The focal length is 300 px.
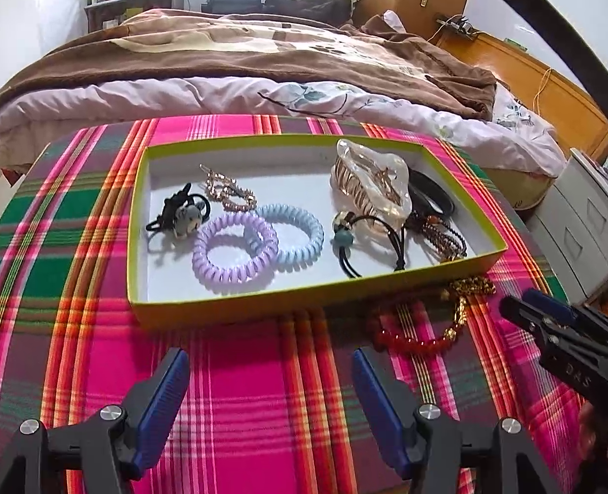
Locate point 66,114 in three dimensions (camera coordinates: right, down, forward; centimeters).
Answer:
(-47.9, -29.4, 43.7)

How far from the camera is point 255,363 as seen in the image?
152 millimetres

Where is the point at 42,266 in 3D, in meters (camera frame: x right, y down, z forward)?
(-0.187, 0.009, 0.157)

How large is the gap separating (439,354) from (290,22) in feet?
6.437

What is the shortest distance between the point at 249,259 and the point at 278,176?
0.320 ft

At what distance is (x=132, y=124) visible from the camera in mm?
296

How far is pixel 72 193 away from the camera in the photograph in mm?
208

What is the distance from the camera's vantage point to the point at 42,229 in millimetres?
177

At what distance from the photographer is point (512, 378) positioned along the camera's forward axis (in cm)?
17.4

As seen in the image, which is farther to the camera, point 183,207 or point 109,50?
point 109,50

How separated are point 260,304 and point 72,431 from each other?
0.360 ft

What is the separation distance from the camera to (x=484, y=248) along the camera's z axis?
24.2cm

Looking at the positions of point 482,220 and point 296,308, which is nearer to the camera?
point 296,308

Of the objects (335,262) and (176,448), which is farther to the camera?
(335,262)

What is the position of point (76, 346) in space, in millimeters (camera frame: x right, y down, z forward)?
(-131, 56, 131)

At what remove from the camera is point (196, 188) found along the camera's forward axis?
0.233 m

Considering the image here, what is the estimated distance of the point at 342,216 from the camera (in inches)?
8.55

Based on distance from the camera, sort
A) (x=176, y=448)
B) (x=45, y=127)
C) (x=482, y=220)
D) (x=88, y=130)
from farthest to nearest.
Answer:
(x=45, y=127) > (x=88, y=130) > (x=482, y=220) > (x=176, y=448)

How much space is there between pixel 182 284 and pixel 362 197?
144 millimetres

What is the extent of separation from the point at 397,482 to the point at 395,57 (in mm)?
1663

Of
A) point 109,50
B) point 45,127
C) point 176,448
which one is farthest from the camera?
point 109,50

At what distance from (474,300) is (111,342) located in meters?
0.262

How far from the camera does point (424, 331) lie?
0.188 metres
